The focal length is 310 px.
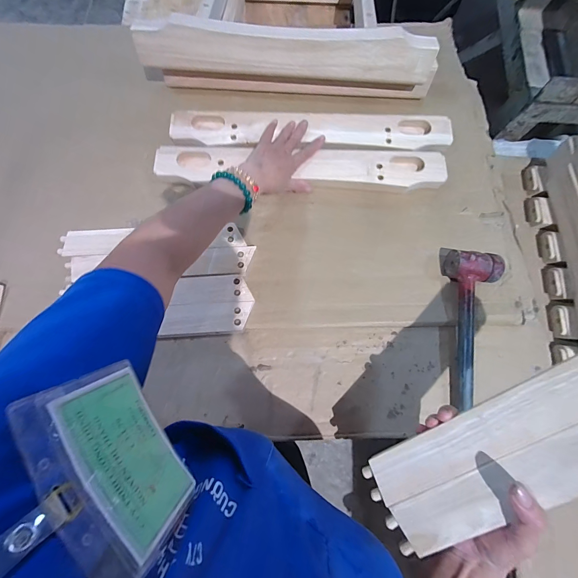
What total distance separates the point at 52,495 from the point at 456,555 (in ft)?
1.187

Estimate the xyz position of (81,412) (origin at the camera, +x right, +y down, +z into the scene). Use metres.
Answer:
(-0.113, 0.067, 0.165)

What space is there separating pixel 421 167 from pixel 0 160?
0.694 m

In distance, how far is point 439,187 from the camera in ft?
1.724

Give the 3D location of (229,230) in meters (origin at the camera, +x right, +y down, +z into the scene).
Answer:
(-0.098, -0.095, 0.486)

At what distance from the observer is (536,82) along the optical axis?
60.3 cm

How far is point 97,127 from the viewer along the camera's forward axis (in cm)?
53.3

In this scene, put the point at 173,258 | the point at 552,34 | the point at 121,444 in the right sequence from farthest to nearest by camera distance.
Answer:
the point at 552,34
the point at 173,258
the point at 121,444

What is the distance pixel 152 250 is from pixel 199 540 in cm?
21.6

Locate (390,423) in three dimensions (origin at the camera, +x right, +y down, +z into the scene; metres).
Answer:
(0.143, 0.189, 0.453)

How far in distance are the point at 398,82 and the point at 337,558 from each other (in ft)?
2.082

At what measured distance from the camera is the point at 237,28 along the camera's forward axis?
1.496 ft

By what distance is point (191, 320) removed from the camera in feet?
1.469

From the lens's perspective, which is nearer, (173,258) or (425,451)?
(173,258)

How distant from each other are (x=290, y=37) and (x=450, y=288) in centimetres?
46.1

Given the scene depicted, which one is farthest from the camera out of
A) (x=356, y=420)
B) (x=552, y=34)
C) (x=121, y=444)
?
(x=552, y=34)

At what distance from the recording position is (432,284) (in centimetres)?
49.4

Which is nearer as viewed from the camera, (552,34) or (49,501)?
(49,501)

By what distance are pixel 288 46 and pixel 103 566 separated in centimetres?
60.0

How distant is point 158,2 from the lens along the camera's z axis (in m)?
0.670

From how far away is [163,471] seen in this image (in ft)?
0.622

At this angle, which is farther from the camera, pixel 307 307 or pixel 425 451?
pixel 307 307

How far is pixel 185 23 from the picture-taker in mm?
461
